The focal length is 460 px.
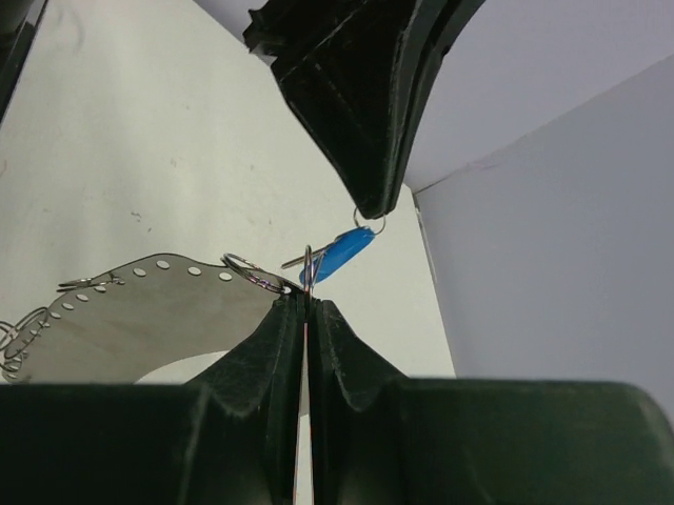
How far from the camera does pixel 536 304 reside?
2.523 ft

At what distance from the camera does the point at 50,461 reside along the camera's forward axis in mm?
31

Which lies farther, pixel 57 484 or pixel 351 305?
pixel 351 305

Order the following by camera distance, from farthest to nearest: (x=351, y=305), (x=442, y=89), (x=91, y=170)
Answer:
1. (x=442, y=89)
2. (x=351, y=305)
3. (x=91, y=170)

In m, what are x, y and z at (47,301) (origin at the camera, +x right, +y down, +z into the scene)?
(-0.185, 0.031, 0.281)

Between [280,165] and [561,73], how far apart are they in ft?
1.690

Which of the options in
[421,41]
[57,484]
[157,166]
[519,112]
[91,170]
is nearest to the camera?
[57,484]

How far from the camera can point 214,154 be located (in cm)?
48.4

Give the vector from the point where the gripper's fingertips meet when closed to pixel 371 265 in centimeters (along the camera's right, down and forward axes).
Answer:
(6.1, 0.2, 53.3)

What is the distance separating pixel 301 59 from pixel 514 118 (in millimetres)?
750

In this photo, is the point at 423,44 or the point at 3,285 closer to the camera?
the point at 423,44

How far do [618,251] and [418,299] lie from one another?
0.310 metres

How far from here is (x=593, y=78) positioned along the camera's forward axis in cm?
78.7

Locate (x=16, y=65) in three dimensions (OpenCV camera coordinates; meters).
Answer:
(-0.241, -0.141, 0.328)

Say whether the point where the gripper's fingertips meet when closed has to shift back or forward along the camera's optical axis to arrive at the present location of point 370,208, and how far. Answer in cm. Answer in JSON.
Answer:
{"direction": "forward", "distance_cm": 7.2}

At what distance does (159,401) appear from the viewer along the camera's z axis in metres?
0.034

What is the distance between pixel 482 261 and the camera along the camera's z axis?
2.813ft

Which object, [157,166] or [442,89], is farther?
[442,89]

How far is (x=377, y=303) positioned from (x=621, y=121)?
0.525 metres

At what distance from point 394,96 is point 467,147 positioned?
0.761 metres

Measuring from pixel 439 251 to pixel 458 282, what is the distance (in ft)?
0.263

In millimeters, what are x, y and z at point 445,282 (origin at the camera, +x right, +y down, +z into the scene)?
(209, 58, 893)

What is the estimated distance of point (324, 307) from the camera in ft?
0.449

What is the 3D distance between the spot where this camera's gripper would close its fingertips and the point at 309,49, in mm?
117

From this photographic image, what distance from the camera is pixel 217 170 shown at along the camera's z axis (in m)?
0.476

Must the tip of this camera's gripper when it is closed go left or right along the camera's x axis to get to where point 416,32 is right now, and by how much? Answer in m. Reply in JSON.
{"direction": "right", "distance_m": 0.042}

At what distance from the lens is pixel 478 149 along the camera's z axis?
0.917m
